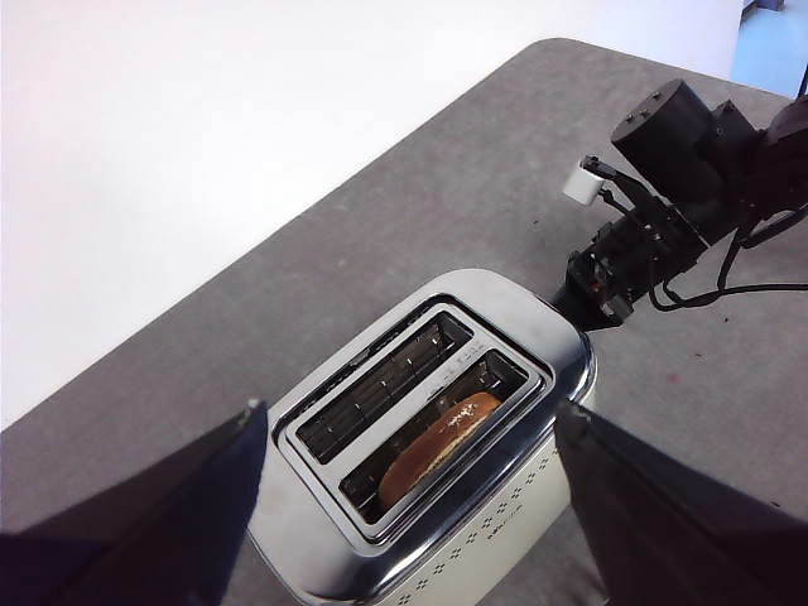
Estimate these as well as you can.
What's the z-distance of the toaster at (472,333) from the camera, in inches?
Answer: The camera sees the toaster at (472,333) at a depth of 16.4 inches.
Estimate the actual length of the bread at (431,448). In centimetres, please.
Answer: In the real world, the longest dimension of the bread at (431,448) is about 9.8 centimetres.
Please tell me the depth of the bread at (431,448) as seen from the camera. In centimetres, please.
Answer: In this image, the depth of the bread at (431,448) is roughly 36.5 centimetres.
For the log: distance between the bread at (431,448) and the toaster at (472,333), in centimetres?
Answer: The direct distance between the bread at (431,448) and the toaster at (472,333) works out to 9.4 centimetres.
